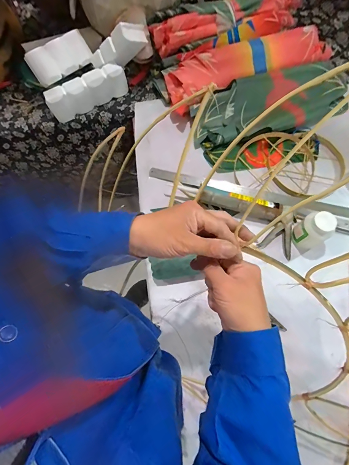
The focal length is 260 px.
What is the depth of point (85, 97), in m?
0.871
